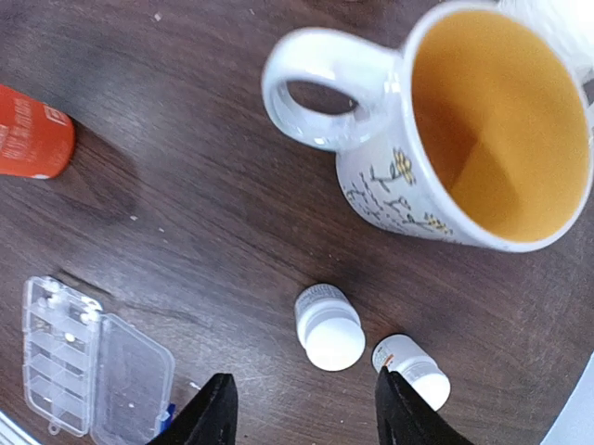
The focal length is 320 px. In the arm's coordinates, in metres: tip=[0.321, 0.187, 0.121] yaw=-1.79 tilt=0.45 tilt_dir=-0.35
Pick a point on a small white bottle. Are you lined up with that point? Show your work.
Small white bottle: pixel (396, 352)
Spot straight below the gripper: (299, 335)
Error right in the picture ≈ 0.060 m
Error up in the picture ≈ -0.026 m
Picture right, in the arm's axes = (cos(yaw), sin(yaw)) = (cos(-1.79), sin(-1.79)) = (-0.217, -0.976)
Picture up, in the arm's axes = (-sin(yaw), cos(yaw)) = (0.976, -0.217)
Move = error right × picture right + error up × picture up = 0.060 × (-0.217, -0.976) + (-0.026) × (0.976, -0.217) = (-0.038, -0.053) m
New position = tip + move = (0.321, 0.187) + (-0.038, -0.053) = (0.283, 0.134) m
Distance to move = √((-0.038)² + (-0.053)²) = 0.065 m
Lined up (within 0.02 m)? 0.065 ≥ 0.02, so no
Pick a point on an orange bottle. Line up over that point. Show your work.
Orange bottle: pixel (35, 132)
Spot straight below the gripper: (299, 335)
Error right in the picture ≈ -0.160 m
Error up in the picture ≈ 0.114 m
Picture right, in the arm's axes = (cos(yaw), sin(yaw)) = (cos(-1.79), sin(-1.79)) = (-0.217, -0.976)
Picture up, in the arm's axes = (-sin(yaw), cos(yaw)) = (0.976, -0.217)
Move = error right × picture right + error up × picture up = -0.160 × (-0.217, -0.976) + 0.114 × (0.976, -0.217) = (0.146, 0.131) m
New position = tip + move = (0.321, 0.187) + (0.146, 0.131) = (0.467, 0.318) m
Distance to move = √(0.146² + 0.131²) = 0.196 m
Lined up already (within 0.02 m)? 0.196 ≥ 0.02, so no
